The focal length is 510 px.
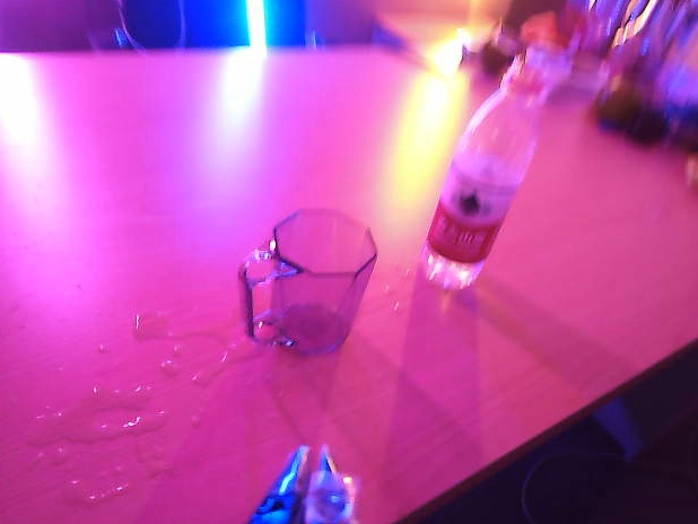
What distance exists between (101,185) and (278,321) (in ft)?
0.949

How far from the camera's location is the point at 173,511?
327 millimetres

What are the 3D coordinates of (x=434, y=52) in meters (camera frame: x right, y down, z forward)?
(0.183, -0.449, 1.101)

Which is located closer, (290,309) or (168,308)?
(290,309)

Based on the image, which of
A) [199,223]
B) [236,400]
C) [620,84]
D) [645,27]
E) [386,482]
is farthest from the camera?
[645,27]

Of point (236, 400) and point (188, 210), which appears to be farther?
point (188, 210)

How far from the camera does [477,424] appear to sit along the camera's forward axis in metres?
0.411

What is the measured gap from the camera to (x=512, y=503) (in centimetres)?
114.1

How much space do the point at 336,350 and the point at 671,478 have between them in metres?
1.263

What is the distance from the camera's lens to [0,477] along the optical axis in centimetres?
32.7

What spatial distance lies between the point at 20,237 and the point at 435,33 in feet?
3.379

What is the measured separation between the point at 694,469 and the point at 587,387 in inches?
45.90

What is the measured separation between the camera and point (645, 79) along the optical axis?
110.7cm

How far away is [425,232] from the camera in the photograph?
0.599 meters

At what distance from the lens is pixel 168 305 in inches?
17.86

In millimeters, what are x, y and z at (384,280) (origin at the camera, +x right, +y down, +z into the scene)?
(36, 19, 523)

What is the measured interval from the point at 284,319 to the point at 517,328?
0.238m

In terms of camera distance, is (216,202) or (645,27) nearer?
(216,202)

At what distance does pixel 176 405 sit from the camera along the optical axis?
0.383 meters

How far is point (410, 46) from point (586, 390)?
2.849 ft

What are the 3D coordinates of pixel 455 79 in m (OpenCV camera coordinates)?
(0.208, -0.355, 0.997)

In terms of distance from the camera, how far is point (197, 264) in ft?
1.632

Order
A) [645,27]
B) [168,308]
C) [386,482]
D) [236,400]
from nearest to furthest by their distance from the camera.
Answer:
[386,482], [236,400], [168,308], [645,27]
